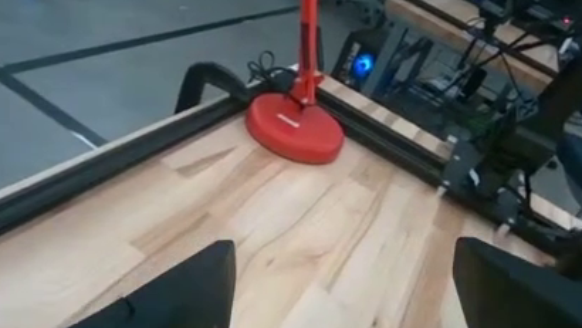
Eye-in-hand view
Input: Ranking the point at (337, 19) and the point at (60, 70) by distance from the camera, which comes out farther?
Output: The point at (337, 19).
Input: Ranking the point at (100, 154) and the point at (391, 225) by distance from the camera, which comes out farther?
Output: The point at (391, 225).
Input: Ranking the point at (567, 87) and the point at (183, 266) by distance from the camera, which comes out farther?
Output: The point at (567, 87).
